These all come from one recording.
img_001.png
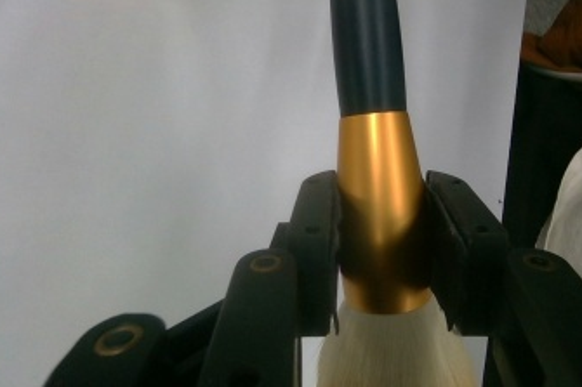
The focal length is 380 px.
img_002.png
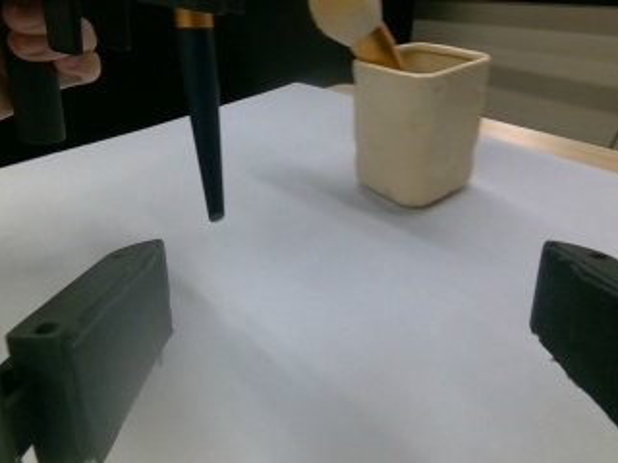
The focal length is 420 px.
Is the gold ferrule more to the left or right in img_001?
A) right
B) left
A) right
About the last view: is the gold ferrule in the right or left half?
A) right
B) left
B) left
